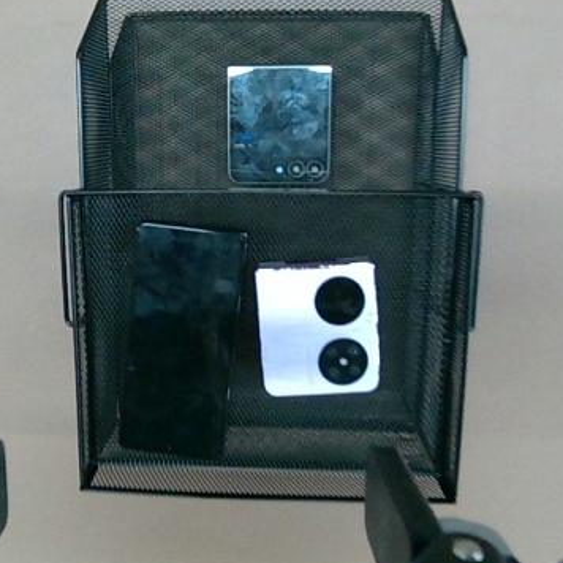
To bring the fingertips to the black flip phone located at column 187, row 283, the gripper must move 0.6 inches to the left, 0.1 inches up and 9.2 inches forward.
